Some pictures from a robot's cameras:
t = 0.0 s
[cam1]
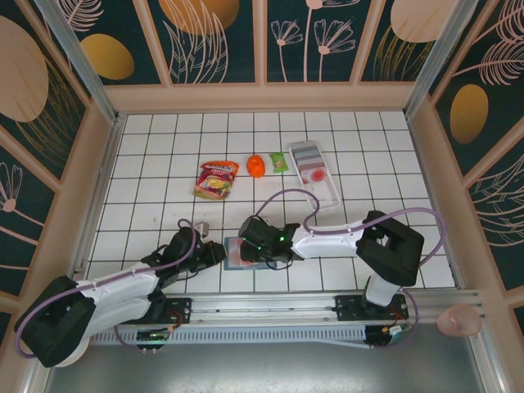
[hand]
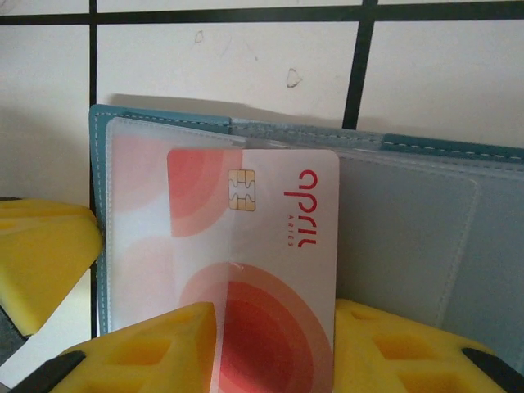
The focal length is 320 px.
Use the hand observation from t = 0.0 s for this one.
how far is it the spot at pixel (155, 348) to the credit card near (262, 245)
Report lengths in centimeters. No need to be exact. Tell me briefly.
~3 centimeters
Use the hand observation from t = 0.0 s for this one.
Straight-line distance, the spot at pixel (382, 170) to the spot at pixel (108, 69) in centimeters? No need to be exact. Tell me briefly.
It comes to 10 centimeters.
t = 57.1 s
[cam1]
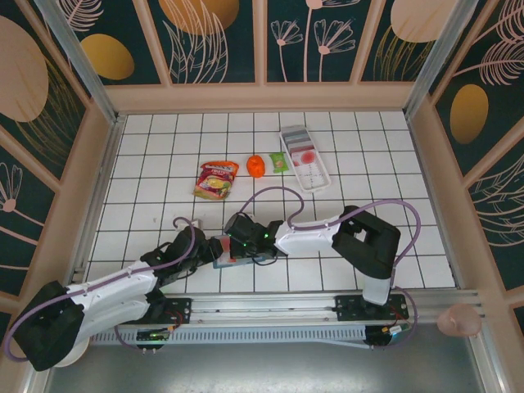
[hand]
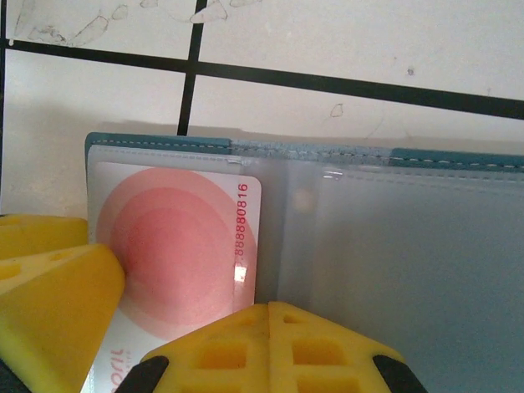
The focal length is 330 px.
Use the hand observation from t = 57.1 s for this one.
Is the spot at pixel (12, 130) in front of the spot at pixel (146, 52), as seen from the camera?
no
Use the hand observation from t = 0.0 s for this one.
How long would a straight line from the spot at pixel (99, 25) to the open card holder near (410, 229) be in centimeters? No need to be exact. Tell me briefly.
I'd say 13 centimeters.
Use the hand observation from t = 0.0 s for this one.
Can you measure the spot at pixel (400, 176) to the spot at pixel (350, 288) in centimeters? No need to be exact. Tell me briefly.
They're about 3 centimeters apart.
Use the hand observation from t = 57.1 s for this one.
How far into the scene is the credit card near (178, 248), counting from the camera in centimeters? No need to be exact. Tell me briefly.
The depth is 9 centimeters.
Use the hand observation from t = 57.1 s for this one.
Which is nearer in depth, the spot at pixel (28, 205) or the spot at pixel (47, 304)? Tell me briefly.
the spot at pixel (47, 304)
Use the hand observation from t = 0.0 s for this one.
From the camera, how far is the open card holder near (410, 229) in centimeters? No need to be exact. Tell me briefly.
It's 8 centimeters away.
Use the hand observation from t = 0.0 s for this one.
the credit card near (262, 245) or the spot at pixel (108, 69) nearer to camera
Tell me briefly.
the credit card near (262, 245)
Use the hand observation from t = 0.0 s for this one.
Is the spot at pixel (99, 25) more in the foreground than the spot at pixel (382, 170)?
no
